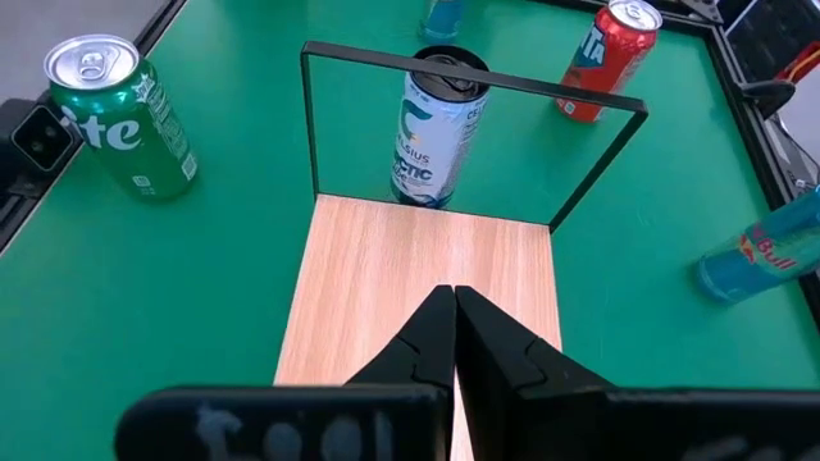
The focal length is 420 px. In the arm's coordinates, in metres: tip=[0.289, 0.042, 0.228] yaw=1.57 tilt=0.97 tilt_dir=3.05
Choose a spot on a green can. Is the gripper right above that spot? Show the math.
Green can: at (109, 96)
Going straight down, the gripper lands at: (391, 436)
Gap right in the picture ≈ -0.198 m
Gap up in the picture ≈ 0.178 m
Picture right, in the arm's axes = (cos(yaw), sin(yaw)) = (cos(1.57), sin(1.57)) = (0.001, 1.000)
Picture up, in the arm's axes = (-sin(yaw), cos(yaw)) = (-1.000, 0.001)
Move = gap right × picture right + gap up × picture up = -0.198 × (0.001, 1.000) + 0.178 × (-1.000, 0.001) = (-0.178, -0.198) m
Goal = tip + move = (0.289, 0.042) + (-0.178, -0.198) = (0.111, -0.156) m
Length of the move = √((-0.178)² + (-0.198)²) = 0.266 m
Lined up (within 0.02 m)? 0.266 ≥ 0.02, so no
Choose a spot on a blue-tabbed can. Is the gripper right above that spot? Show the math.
Blue-tabbed can: at (770, 255)
Going straight down, the gripper lands at: (391, 436)
Gap right in the picture ≈ 0.294 m
Gap up in the picture ≈ 0.125 m
Picture right, in the arm's axes = (cos(yaw), sin(yaw)) = (cos(1.57), sin(1.57)) = (0.001, 1.000)
Picture up, in the arm's axes = (-sin(yaw), cos(yaw)) = (-1.000, 0.001)
Move = gap right × picture right + gap up × picture up = 0.294 × (0.001, 1.000) + 0.125 × (-1.000, 0.001) = (-0.125, 0.294) m
Goal = tip + move = (0.289, 0.042) + (-0.125, 0.294) = (0.164, 0.336) m
Length of the move = √((-0.125)² + 0.294²) = 0.319 m
Lined up (within 0.02 m)? 0.319 ≥ 0.02, so no
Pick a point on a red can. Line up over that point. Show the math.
Red can: at (619, 40)
Going straight down, the gripper lands at: (391, 436)
Gap right in the picture ≈ 0.209 m
Gap up in the picture ≈ 0.346 m
Picture right, in the arm's axes = (cos(yaw), sin(yaw)) = (cos(1.57), sin(1.57)) = (0.001, 1.000)
Picture up, in the arm's axes = (-sin(yaw), cos(yaw)) = (-1.000, 0.001)
Move = gap right × picture right + gap up × picture up = 0.209 × (0.001, 1.000) + 0.346 × (-1.000, 0.001) = (-0.346, 0.209) m
Goal = tip + move = (0.289, 0.042) + (-0.346, 0.209) = (-0.057, 0.251) m
Length of the move = √((-0.346)² + 0.209²) = 0.404 m
Lined up before moving (within 0.02 m)? 0.404 ≥ 0.02, so no
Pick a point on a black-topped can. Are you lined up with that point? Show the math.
Black-topped can: at (442, 101)
Going straight down, the gripper lands at: (391, 436)
Gap right in the picture ≈ 0.014 m
Gap up in the picture ≈ 0.163 m
Picture right, in the arm's axes = (cos(yaw), sin(yaw)) = (cos(1.57), sin(1.57)) = (0.001, 1.000)
Picture up, in the arm's axes = (-sin(yaw), cos(yaw)) = (-1.000, 0.001)
Move = gap right × picture right + gap up × picture up = 0.014 × (0.001, 1.000) + 0.163 × (-1.000, 0.001) = (-0.163, 0.014) m
Goal = tip + move = (0.289, 0.042) + (-0.163, 0.014) = (0.126, 0.056) m
Length of the move = √((-0.163)² + 0.014²) = 0.164 m
Lined up (within 0.02 m)? 0.164 ≥ 0.02, so no
